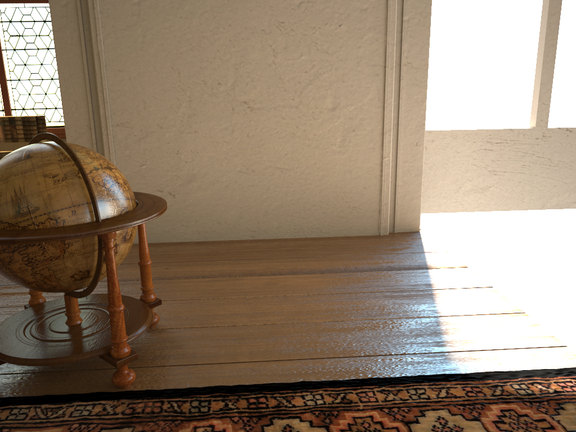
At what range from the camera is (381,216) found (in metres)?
5.86

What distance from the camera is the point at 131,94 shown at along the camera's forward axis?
5339 mm

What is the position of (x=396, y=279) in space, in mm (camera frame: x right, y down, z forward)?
(983, 487, 4505)

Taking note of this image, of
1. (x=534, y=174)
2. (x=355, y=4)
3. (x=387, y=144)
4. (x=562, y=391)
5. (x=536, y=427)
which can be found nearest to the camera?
(x=536, y=427)

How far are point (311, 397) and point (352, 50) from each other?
392cm

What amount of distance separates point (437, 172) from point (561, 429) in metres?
4.75

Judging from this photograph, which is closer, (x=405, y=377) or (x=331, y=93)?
(x=405, y=377)

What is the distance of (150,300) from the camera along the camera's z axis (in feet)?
11.8

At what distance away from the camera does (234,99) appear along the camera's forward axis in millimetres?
5424

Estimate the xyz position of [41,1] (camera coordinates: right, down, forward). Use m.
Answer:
(-2.90, -2.64, 5.88)

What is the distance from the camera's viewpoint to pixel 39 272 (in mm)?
2704

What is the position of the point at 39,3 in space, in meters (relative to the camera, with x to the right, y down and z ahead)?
(-2.95, -2.63, 5.90)

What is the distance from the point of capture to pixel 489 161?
269 inches

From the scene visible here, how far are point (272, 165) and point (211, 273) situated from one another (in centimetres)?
155

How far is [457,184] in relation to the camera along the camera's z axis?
6.88 meters

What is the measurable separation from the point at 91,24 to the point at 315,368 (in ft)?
13.8

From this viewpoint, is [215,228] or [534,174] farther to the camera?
[534,174]

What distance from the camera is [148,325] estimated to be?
3.21 metres

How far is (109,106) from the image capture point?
17.6 ft

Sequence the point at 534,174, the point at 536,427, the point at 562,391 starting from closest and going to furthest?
the point at 536,427
the point at 562,391
the point at 534,174

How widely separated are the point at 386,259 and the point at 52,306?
121 inches

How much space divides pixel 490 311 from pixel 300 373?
1702 millimetres

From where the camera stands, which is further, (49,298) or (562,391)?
(49,298)
